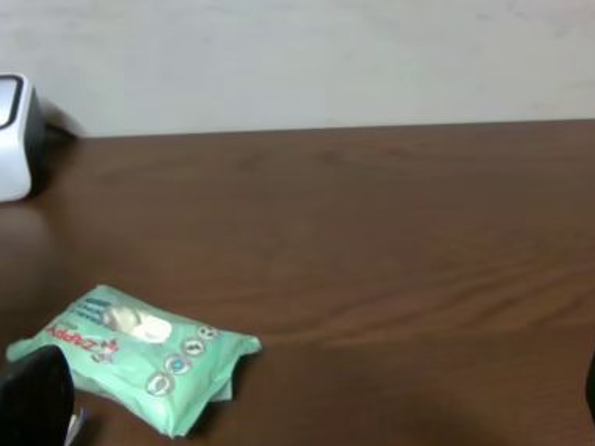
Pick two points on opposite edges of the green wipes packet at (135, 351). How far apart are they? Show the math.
True span ≈ 10.6 cm
Endpoints: (60, 316), (231, 396)
Span in pixels = √((231 − 60)² + (396 − 316)²) = 189 px
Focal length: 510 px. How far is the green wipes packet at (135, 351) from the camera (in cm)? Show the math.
Distance from the camera = focal length × true span / span in pixels = 510 × 10.6 / 189 = 28.6 cm
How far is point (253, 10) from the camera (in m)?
0.52
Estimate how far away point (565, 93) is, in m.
0.59
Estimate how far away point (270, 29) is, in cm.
53.0
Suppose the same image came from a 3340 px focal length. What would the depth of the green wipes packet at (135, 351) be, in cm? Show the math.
Distance from the camera = focal length × true span / span in pixels = 3340 × 10.6 / 189 = 187.3 cm
